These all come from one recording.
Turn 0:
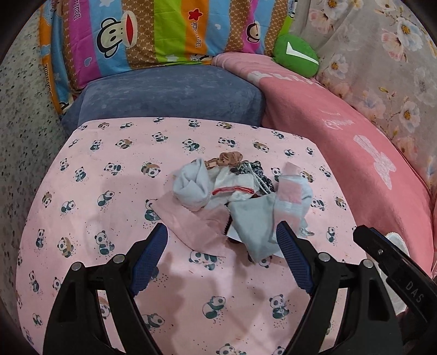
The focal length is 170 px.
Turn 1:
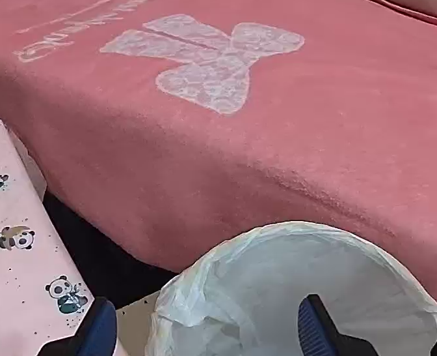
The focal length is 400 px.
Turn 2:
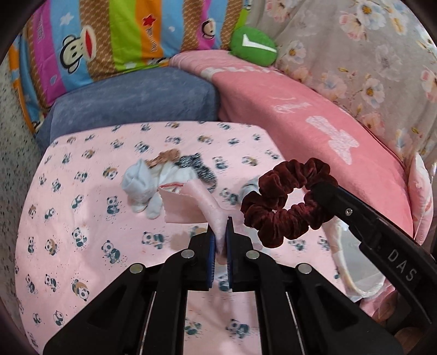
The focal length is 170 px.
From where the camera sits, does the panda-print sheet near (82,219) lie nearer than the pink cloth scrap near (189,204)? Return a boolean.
False
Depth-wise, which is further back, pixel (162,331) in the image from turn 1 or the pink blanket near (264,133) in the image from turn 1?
pink blanket near (264,133) in the image from turn 1
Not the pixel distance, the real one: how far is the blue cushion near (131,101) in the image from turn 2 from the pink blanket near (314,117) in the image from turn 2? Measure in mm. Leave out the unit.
666
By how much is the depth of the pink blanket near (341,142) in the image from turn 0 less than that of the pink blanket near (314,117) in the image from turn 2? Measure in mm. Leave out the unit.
141
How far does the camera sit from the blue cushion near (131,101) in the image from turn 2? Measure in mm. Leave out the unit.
470
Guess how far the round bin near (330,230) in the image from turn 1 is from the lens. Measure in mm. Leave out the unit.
351
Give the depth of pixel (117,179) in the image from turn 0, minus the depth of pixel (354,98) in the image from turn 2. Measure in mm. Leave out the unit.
-451
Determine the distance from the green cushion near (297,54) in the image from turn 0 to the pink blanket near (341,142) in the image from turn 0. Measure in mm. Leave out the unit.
836
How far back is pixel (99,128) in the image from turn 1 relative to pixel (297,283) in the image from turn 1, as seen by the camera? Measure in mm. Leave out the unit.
61
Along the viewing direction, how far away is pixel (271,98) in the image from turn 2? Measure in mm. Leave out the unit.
542
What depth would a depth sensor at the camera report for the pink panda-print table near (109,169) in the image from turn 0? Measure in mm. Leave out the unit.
248
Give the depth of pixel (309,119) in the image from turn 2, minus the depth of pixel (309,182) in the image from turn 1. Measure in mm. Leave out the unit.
141
